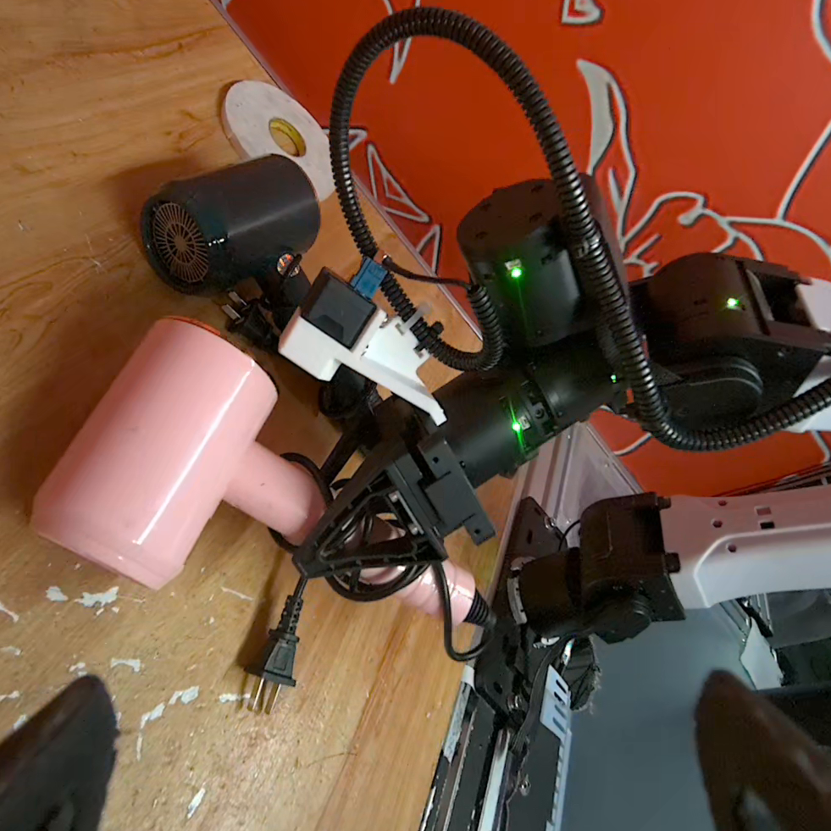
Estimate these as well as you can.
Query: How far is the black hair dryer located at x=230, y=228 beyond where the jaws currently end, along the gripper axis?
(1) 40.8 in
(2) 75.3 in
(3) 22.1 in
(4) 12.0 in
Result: 4
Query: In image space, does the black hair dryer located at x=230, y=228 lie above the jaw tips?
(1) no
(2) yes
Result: 2
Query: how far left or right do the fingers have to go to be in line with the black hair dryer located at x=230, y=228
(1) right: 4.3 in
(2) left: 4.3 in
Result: 2
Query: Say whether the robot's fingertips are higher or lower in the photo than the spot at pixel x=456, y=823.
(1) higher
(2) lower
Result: 1
